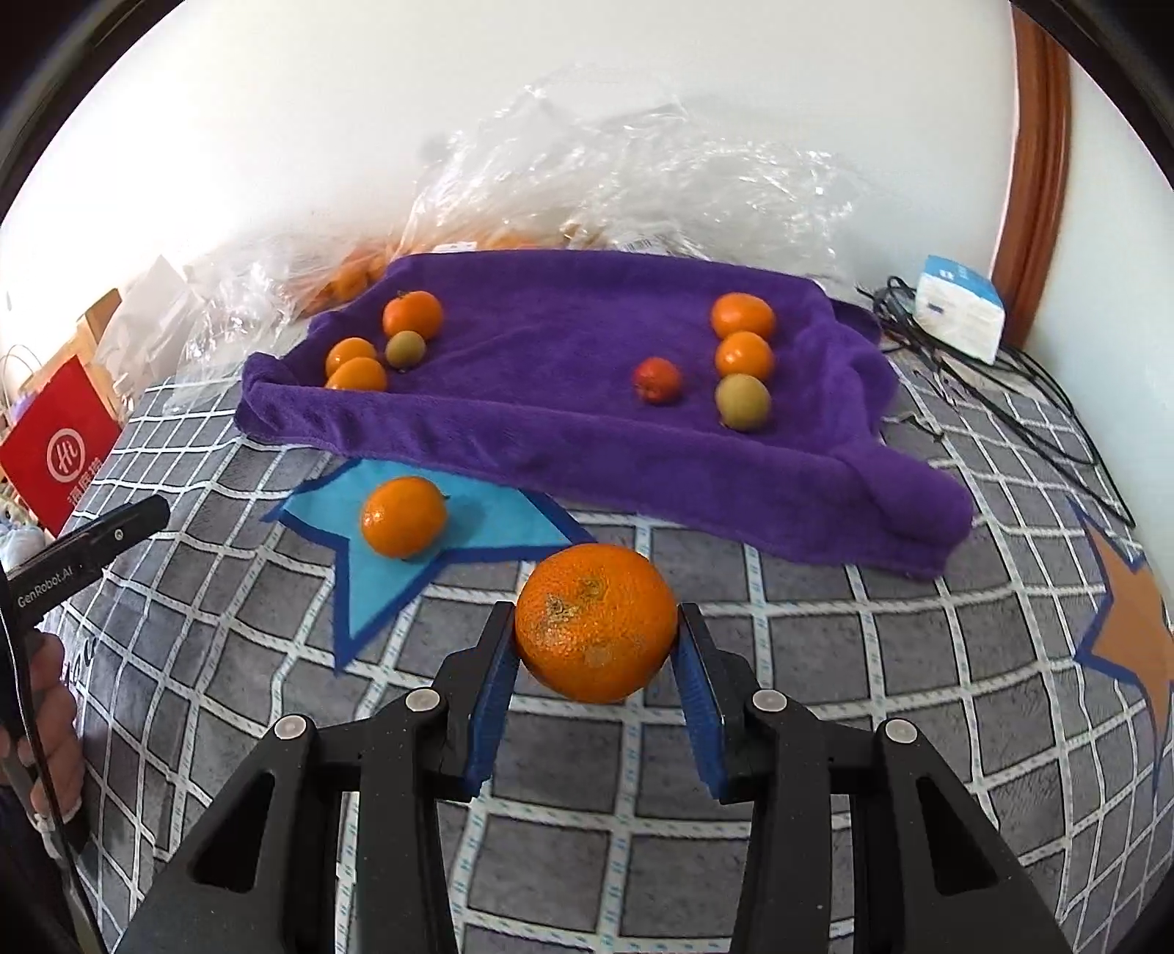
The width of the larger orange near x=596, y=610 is 0.039 meters.
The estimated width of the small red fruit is 0.025 meters.
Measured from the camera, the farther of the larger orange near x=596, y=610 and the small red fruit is the small red fruit.
